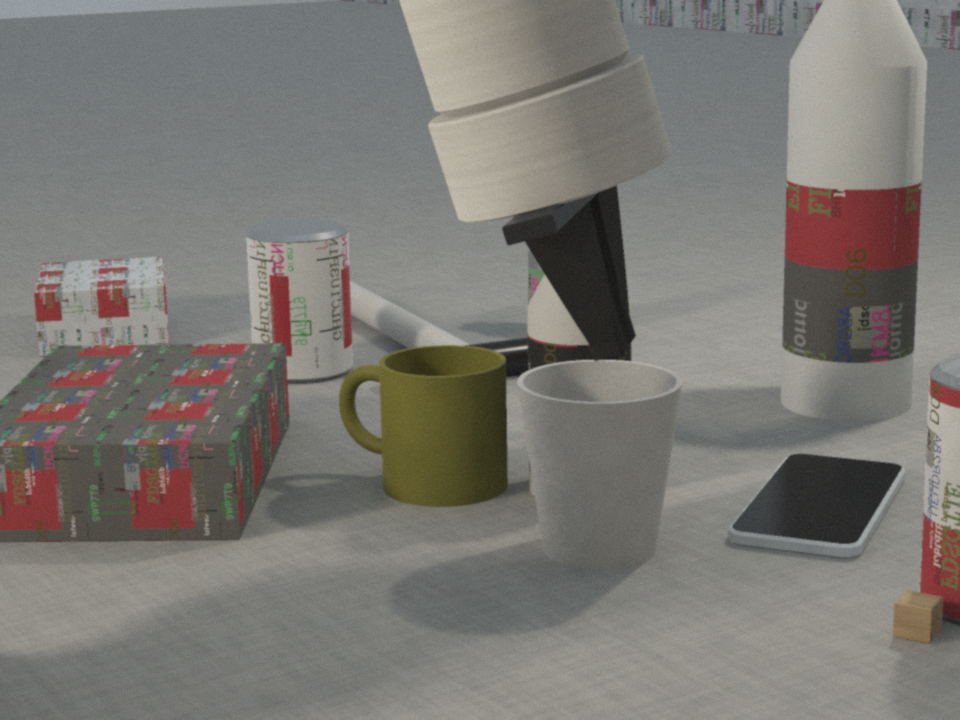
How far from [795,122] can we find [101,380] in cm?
47.5

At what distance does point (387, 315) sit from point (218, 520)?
45.2 cm

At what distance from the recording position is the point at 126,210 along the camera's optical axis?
2.033 meters

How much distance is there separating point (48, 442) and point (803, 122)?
1.708 feet

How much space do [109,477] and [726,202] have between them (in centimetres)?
116.8

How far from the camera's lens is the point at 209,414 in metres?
1.023

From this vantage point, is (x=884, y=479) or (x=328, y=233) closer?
(x=884, y=479)

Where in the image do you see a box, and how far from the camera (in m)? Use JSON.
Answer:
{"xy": [141, 442], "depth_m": 0.973}

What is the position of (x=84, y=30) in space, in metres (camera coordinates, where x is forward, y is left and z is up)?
(4.821, 1.069, 0.891)

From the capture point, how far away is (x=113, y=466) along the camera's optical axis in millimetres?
976

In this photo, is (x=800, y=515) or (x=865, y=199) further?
(x=865, y=199)

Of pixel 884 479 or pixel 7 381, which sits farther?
pixel 7 381

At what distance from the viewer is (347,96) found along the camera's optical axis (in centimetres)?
313.7

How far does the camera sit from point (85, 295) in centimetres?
138.2

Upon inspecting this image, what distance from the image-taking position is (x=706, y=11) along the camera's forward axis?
14.630ft

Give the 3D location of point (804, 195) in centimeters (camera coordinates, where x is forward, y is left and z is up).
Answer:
(116.6, -21.2, 10.8)

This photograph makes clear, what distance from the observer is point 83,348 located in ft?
3.866

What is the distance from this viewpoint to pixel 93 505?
0.982 meters
